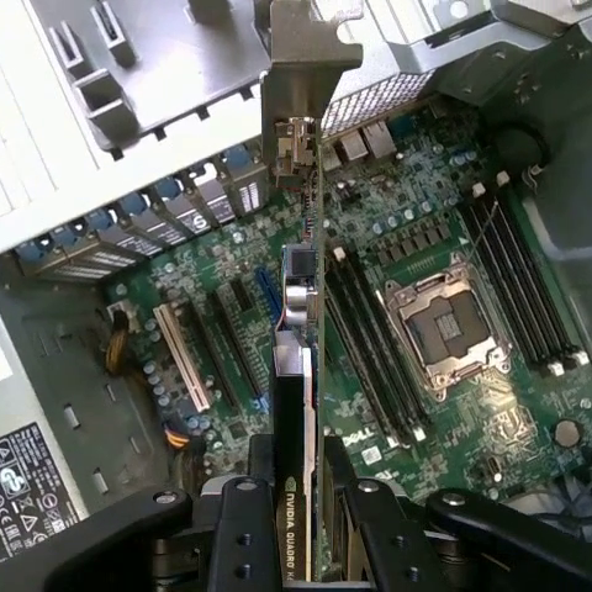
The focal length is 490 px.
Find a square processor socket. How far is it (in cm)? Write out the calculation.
Location: (449, 327)
Endpoints: (426, 279), (471, 375)
Apparent size = √((471 - 426)² + (375 - 279)²) = 106 px
True size ≈ 8.1 cm
Distance from the camera = focal length · true size / apparent size = 490 · 8.1 / 106 = 37.4 cm
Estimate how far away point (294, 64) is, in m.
0.13
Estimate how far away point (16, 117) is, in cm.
39.9
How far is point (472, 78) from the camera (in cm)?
29.4
